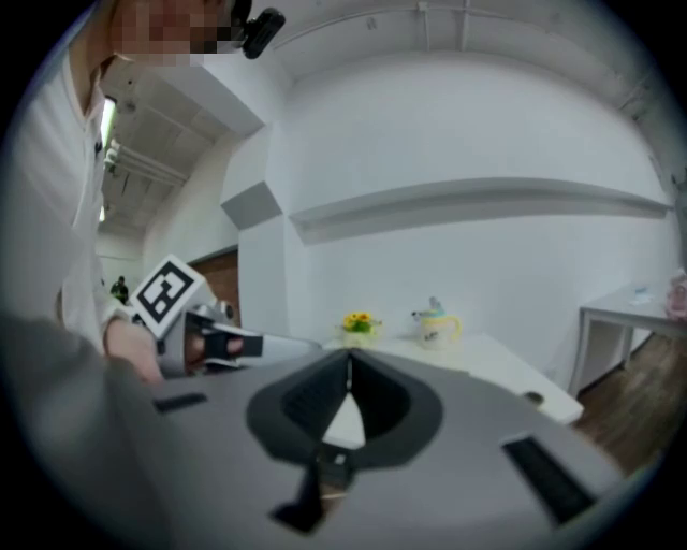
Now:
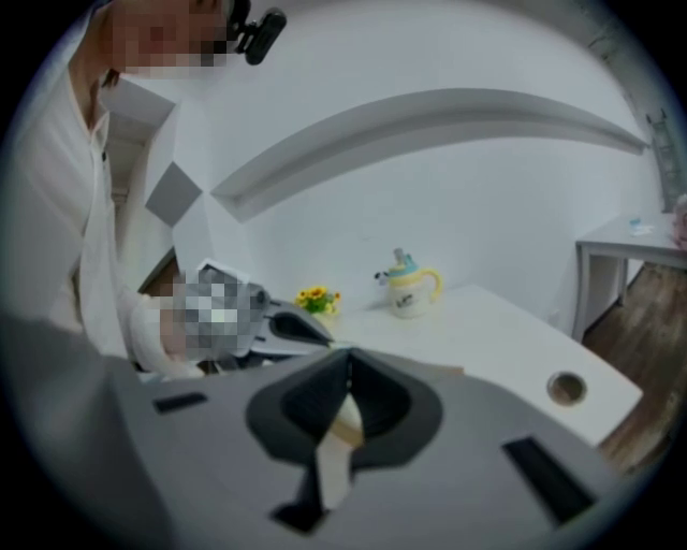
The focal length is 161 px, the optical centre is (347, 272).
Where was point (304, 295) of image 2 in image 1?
[355, 317]
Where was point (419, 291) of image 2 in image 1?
[442, 331]
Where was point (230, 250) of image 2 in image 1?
[295, 266]
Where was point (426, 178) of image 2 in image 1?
[462, 245]
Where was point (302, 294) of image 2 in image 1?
[353, 316]
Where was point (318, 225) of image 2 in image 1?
[372, 264]
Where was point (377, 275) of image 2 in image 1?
[413, 313]
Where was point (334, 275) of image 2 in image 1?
[376, 306]
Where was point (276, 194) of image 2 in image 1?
[342, 231]
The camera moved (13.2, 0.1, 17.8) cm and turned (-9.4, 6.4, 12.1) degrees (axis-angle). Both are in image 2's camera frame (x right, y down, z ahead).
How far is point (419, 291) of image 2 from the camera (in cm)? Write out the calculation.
Match in image 1: (442, 331)
Lens distortion: too large to triangulate
Estimated depth ≈ 45.5 cm
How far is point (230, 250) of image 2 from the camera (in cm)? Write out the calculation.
Match in image 1: (295, 266)
Lens distortion: too large to triangulate
Estimated depth ≈ 62.8 cm
